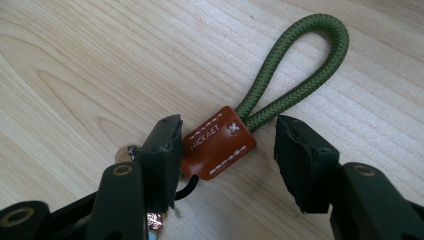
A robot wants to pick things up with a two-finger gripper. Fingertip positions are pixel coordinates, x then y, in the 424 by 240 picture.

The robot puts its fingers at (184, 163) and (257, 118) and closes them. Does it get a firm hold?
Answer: No

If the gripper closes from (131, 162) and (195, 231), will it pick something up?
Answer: No

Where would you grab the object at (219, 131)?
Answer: [[206, 88], [275, 160]]

